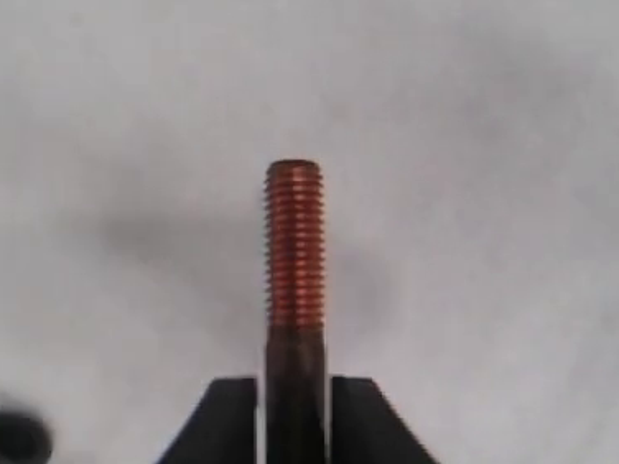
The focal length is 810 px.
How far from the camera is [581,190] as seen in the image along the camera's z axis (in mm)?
153

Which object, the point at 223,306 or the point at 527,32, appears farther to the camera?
the point at 223,306

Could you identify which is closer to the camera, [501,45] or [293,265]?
[293,265]

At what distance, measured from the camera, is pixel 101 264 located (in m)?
0.173

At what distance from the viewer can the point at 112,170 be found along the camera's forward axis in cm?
16.8

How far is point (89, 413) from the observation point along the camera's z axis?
182 millimetres

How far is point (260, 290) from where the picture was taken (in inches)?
6.62

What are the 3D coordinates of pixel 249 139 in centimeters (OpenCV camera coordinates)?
(-1.2, -1.9, 16.2)

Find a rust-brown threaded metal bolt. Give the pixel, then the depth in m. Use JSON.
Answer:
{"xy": [293, 260], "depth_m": 0.112}

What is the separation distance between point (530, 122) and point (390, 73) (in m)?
0.027

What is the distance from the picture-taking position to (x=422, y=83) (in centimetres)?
15.4

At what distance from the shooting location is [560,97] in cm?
15.0

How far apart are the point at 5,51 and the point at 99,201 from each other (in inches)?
1.43

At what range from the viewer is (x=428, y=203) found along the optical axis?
15.8cm

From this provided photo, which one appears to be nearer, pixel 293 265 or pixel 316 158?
pixel 293 265

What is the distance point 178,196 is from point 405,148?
48 mm

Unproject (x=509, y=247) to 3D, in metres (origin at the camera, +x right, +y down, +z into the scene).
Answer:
(0.038, 0.003, 0.157)
